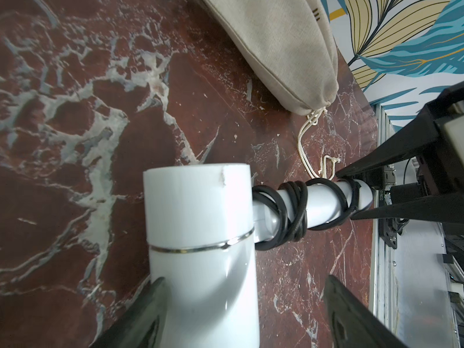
### Would you say the beige drawstring pouch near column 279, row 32 is less than 300 mm from the gripper's fingertips?
yes

